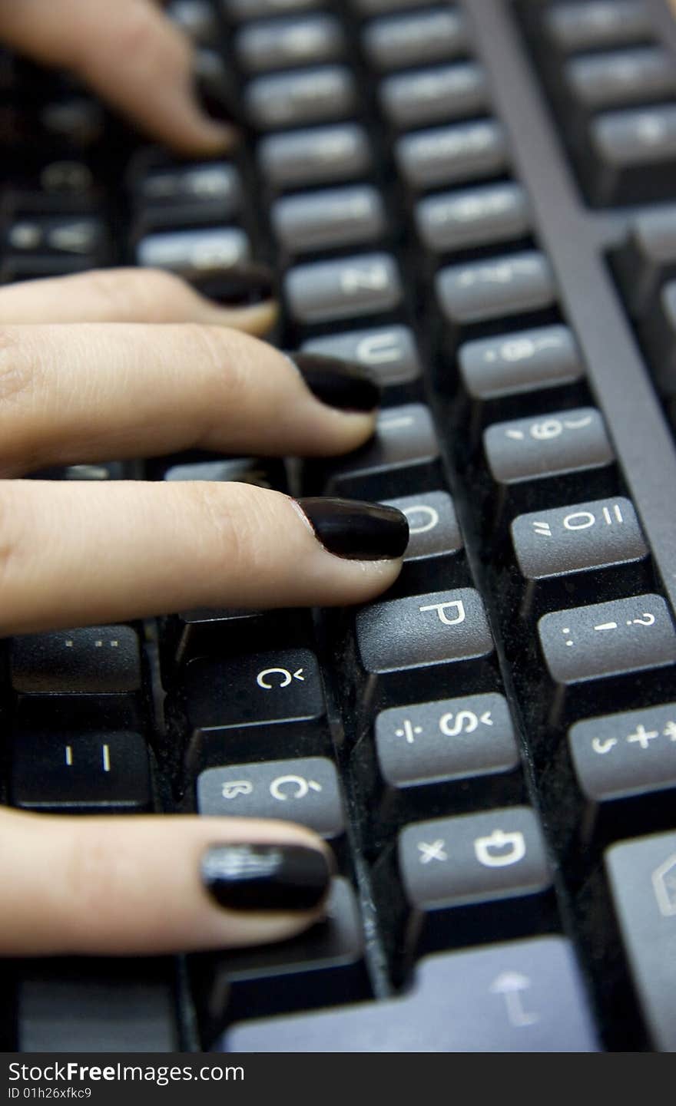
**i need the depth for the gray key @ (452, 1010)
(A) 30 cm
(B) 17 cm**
(B)

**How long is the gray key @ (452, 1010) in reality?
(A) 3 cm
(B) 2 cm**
(A)

